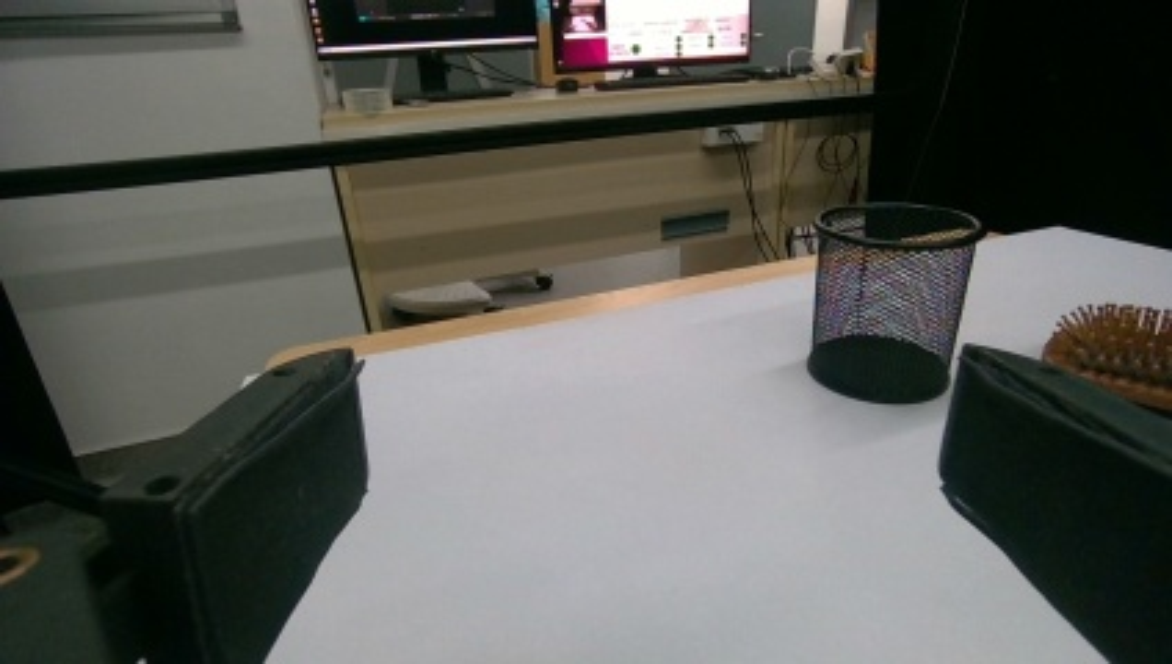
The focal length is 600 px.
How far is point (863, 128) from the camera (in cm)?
170.8
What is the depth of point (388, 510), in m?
0.286
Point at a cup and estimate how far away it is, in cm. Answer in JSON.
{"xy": [891, 297], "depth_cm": 32.4}
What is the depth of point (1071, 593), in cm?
7.1
